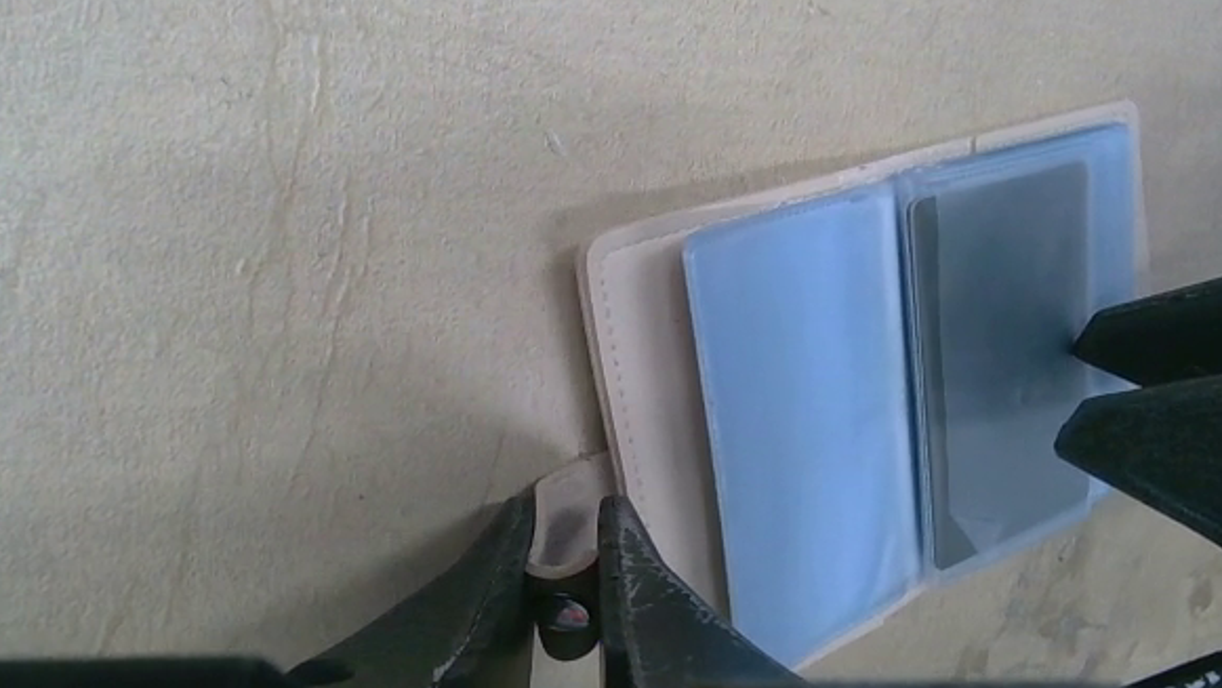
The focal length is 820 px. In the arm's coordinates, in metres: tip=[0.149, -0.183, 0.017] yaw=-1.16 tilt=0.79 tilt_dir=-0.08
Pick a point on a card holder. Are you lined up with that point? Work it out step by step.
Card holder: at (804, 390)
Spot straight below the gripper: (553, 504)
Gap right in the image ≈ 0.049 m
Gap up in the image ≈ 0.020 m
Image right, in the arm's axes = (cos(yaw), sin(yaw)) = (cos(-1.16), sin(-1.16)) = (0.399, -0.917)
Image up, in the arm's axes = (-sin(yaw), cos(yaw)) = (0.917, 0.399)
Move = gap right * image right + gap up * image up = 0.049 * (0.399, -0.917) + 0.020 * (0.917, 0.399) = (0.038, -0.037) m
Target = tip + move = (0.149, -0.183) + (0.038, -0.037) = (0.187, -0.220) m
Length of the move = sqrt(0.038^2 + (-0.037)^2) = 0.053 m
Lined up (within 0.02 m)? 0.053 >= 0.02, so no
